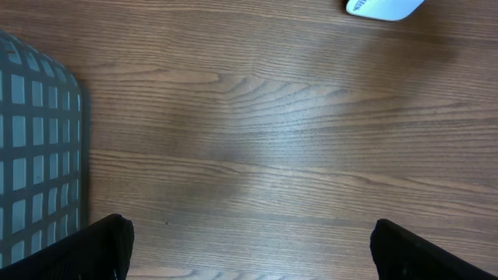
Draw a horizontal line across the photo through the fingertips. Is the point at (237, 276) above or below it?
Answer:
The point at (237, 276) appears below the fingertips in the photo.
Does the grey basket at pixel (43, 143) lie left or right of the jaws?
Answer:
My answer: left.
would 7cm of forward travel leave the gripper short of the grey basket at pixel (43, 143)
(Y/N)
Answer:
Y.
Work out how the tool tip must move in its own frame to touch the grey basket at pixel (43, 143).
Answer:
The gripper should go 19.7cm left, 3.5cm down and 14.2cm forward.
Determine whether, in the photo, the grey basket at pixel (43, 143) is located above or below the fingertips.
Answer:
The grey basket at pixel (43, 143) appears above the fingertips in the photo.
